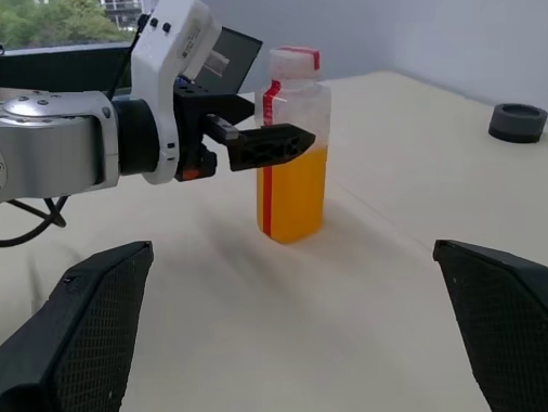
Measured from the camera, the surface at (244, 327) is 29.4 centimeters away.
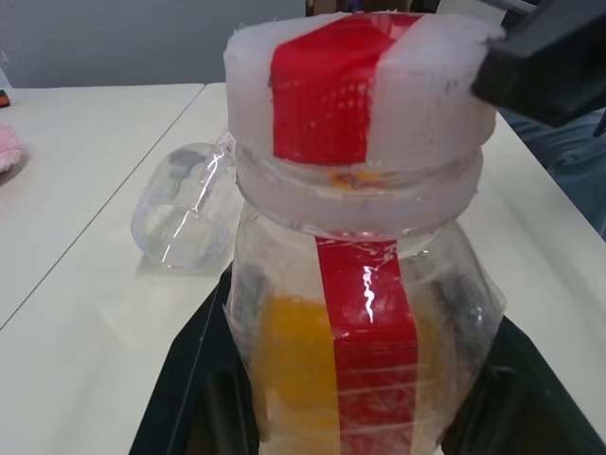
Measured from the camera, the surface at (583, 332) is 20.8 centimeters away.
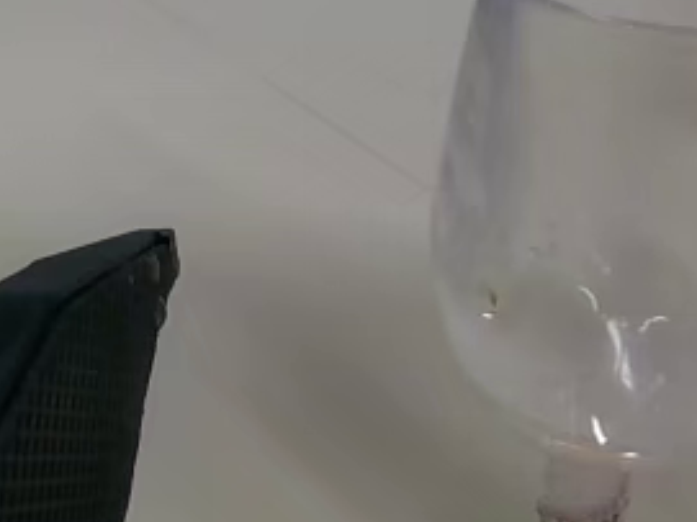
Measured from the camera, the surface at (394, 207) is 42.5 centimeters away.
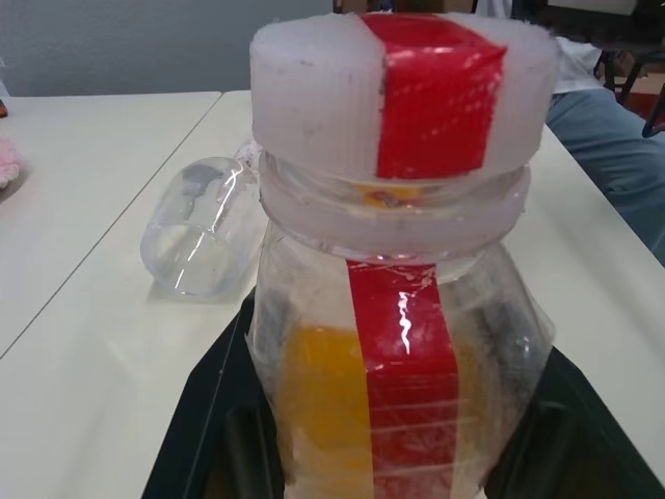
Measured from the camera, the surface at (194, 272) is 28.2 centimeters away.
